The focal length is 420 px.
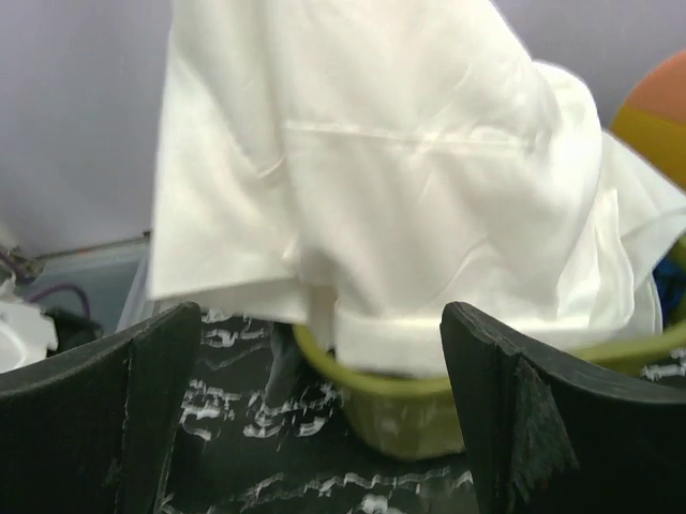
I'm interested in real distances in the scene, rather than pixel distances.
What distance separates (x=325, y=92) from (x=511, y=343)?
13.3 cm

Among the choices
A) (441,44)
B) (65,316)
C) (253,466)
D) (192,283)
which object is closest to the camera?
(441,44)

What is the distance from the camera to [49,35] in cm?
43.9

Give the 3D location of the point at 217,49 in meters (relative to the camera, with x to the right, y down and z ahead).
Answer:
(-0.060, -0.100, 0.197)

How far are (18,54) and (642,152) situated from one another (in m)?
0.65

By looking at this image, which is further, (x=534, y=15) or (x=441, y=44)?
(x=534, y=15)

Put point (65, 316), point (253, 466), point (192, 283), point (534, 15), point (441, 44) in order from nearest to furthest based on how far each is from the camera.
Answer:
point (441, 44), point (192, 283), point (65, 316), point (253, 466), point (534, 15)

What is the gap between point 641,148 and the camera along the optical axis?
40.6 centimetres

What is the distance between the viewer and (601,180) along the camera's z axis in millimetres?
346

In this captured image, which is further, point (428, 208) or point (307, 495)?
point (307, 495)

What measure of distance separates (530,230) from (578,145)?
59mm

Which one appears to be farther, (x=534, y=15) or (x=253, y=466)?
(x=534, y=15)

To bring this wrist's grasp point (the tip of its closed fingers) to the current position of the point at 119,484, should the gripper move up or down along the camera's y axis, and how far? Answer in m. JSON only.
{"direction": "down", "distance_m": 0.032}

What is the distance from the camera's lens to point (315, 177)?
191mm

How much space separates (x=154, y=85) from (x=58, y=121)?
5.15 inches

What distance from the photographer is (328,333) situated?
10.65 inches

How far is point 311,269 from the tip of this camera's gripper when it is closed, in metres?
0.08

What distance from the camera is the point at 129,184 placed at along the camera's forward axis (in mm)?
574

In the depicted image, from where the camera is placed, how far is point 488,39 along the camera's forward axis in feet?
0.61

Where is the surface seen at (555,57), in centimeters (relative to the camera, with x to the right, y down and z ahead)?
(24.8, -23.8, 48.7)

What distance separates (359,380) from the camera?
240 millimetres

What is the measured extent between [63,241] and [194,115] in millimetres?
538

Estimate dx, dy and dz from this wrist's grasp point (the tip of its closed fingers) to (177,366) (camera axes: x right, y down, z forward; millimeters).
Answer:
(-42, 15, -24)

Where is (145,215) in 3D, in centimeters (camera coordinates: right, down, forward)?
(-29.0, -6.6, 61.3)

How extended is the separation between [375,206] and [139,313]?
43.6cm

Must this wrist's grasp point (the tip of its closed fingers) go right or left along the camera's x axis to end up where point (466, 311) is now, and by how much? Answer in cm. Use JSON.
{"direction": "right", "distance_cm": 4.6}

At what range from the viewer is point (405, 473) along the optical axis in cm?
35.7
